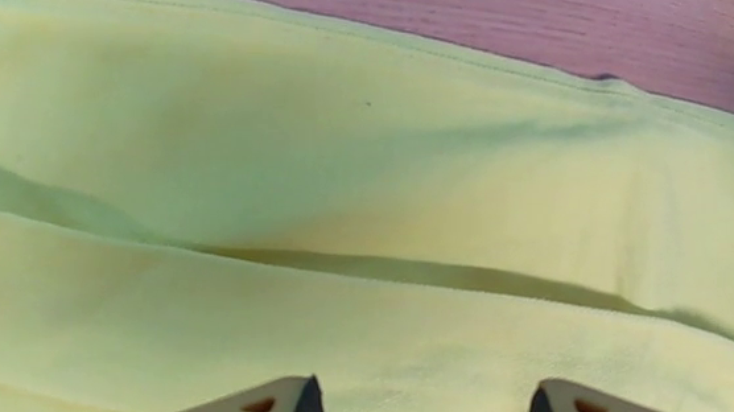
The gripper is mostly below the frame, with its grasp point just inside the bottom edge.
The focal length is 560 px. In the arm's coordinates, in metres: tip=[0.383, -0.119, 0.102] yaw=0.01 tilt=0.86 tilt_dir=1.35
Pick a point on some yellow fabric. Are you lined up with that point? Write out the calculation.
Yellow fabric: at (205, 194)
Going straight down, the gripper lands at: (367, 370)
Offset right in the picture ≈ -0.058 m
Offset up in the picture ≈ 0.056 m
Picture right, in the arm's axes = (cos(yaw), sin(yaw)) = (cos(0.01), sin(0.01)) = (1.000, 0.010)
Picture up, in the arm's axes = (-sin(yaw), cos(yaw)) = (-0.010, 1.000)
Move = offset right × picture right + offset up × picture up = -0.058 × (1.000, 0.010) + 0.056 × (-0.010, 1.000) = (-0.059, 0.055) m
Goal = tip + move = (0.383, -0.119) + (-0.059, 0.055) = (0.324, -0.064) m
Distance to move = √((-0.059)² + 0.055²) = 0.081 m
Lined up (within 0.02 m)? 0.081 ≥ 0.02, so no
